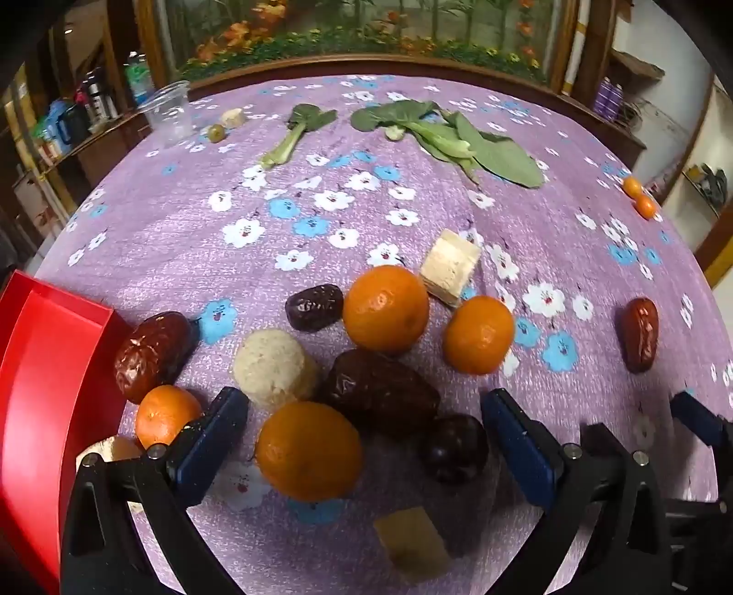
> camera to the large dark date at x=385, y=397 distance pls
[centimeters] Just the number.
9.2
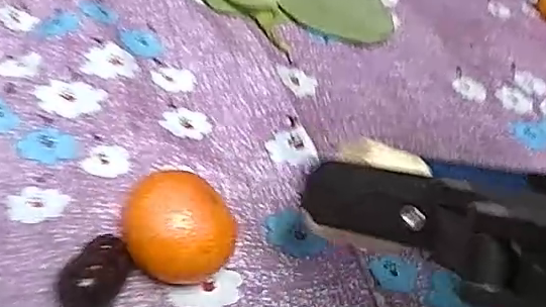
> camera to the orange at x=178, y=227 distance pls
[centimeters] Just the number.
17.9
